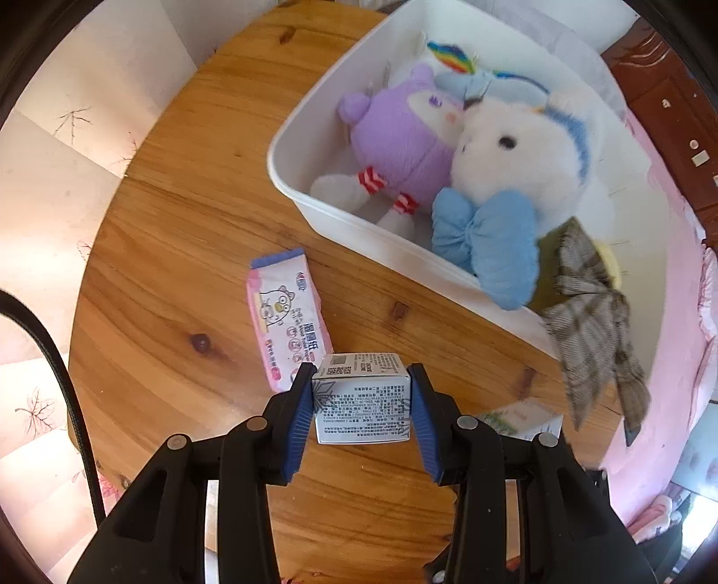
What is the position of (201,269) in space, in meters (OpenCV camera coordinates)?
(-0.131, -0.029, 0.200)

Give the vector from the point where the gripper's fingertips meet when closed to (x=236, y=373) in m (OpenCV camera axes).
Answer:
(-0.102, 0.023, 0.078)

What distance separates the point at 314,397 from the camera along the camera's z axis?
104mm

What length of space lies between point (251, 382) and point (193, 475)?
0.164 m

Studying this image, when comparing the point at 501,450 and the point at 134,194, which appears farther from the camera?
the point at 134,194

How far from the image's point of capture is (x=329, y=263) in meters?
0.235

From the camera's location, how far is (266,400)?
0.707ft

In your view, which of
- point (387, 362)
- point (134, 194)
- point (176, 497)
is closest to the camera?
point (176, 497)

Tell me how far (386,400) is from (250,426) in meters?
0.054

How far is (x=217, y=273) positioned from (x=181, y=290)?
0.116ft

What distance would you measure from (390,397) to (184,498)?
0.082 m

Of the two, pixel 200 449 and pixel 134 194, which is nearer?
pixel 200 449

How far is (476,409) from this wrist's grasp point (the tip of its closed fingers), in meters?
0.166

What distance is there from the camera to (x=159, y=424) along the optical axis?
182 mm

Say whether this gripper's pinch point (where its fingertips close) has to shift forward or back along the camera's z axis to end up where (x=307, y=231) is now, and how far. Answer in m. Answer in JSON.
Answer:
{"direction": "forward", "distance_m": 0.099}

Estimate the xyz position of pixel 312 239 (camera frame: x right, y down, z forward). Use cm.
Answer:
(-4.1, -5.6, 23.1)

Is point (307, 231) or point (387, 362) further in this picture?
point (307, 231)

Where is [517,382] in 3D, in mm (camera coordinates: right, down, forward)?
(160, 79, 239)

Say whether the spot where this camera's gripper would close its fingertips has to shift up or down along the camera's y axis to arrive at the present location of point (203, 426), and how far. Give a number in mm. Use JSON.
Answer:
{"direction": "down", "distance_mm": 72}

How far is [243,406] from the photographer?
0.687 feet

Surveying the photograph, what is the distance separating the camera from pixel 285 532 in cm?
21.3

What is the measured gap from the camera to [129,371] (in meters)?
0.175

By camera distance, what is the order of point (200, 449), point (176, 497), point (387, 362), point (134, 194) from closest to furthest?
1. point (176, 497)
2. point (200, 449)
3. point (387, 362)
4. point (134, 194)

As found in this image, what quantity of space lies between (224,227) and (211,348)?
3.97 inches

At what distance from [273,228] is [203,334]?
107 millimetres

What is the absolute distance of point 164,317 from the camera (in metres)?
0.189

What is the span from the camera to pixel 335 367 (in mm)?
115
